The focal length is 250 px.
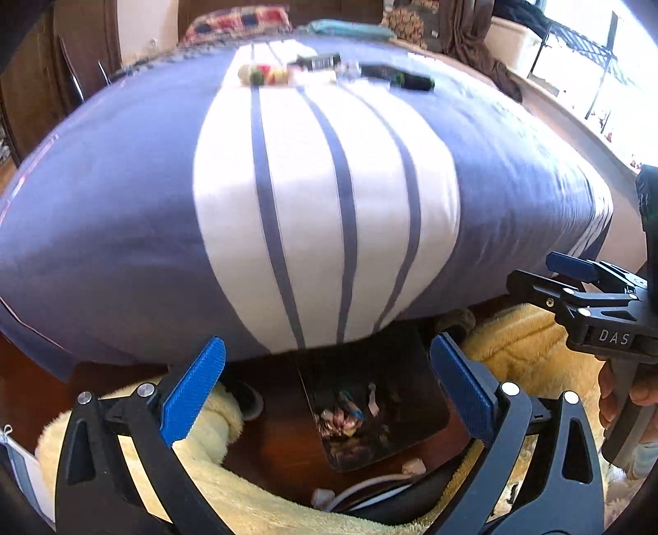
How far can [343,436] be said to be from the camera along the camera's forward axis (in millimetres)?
439

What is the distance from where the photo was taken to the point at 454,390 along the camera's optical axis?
78mm

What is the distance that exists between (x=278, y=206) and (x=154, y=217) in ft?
0.286

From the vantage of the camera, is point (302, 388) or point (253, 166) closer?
point (253, 166)

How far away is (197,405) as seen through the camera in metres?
0.072

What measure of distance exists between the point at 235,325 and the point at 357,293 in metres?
0.120

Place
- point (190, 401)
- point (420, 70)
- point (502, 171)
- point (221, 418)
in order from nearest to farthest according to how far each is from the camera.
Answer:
point (190, 401)
point (502, 171)
point (221, 418)
point (420, 70)

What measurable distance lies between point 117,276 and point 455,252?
290 mm

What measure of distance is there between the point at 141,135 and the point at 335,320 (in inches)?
11.40

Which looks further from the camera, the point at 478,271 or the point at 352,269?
the point at 478,271

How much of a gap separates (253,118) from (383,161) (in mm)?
116

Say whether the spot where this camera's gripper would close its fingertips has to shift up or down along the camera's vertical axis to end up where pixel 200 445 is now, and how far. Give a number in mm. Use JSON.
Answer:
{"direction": "down", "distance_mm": 179}

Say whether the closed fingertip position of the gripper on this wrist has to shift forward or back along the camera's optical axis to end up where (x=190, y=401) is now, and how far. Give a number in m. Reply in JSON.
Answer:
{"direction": "back", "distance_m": 0.062}

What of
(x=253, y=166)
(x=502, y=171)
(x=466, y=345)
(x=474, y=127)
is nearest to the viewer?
(x=253, y=166)

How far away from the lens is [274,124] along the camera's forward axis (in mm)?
175

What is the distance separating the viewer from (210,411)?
28.2 centimetres

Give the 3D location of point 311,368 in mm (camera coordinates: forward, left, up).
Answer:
(520, 41, -224)

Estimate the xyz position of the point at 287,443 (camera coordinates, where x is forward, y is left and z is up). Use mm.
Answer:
(436, 91, -378)

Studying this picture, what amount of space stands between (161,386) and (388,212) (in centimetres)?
16.9

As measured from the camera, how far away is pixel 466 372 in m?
0.074

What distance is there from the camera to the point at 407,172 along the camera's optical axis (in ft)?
0.568

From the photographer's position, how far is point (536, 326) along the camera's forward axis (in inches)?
11.88

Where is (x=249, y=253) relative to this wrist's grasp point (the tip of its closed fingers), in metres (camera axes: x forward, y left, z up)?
(0.036, 0.054, 0.043)

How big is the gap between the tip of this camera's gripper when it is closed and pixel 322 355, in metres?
0.438

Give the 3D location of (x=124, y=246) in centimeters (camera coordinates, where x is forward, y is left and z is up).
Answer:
(13.8, 14.8, 1.4)

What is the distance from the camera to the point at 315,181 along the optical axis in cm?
16.0
